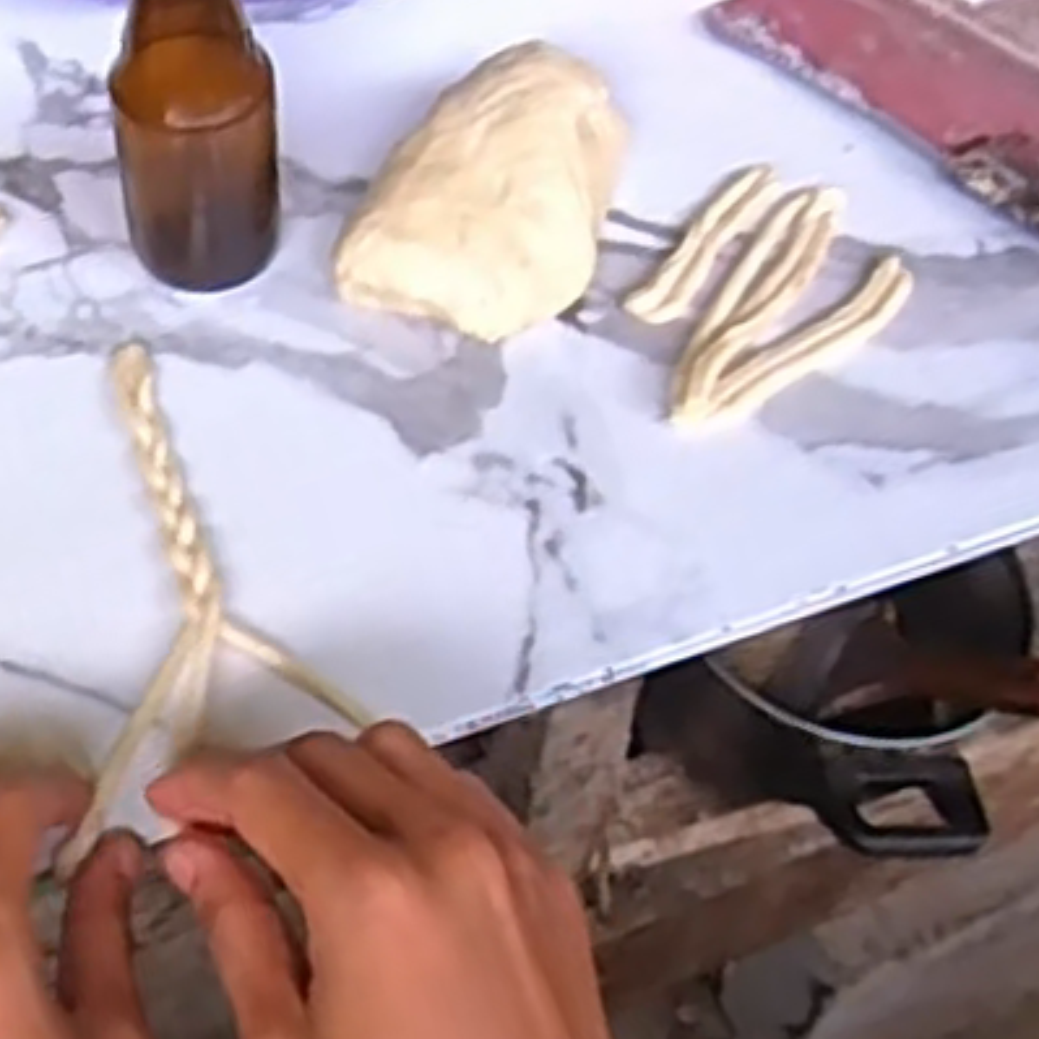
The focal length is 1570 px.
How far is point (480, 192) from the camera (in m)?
0.51
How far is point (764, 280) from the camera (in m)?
0.51
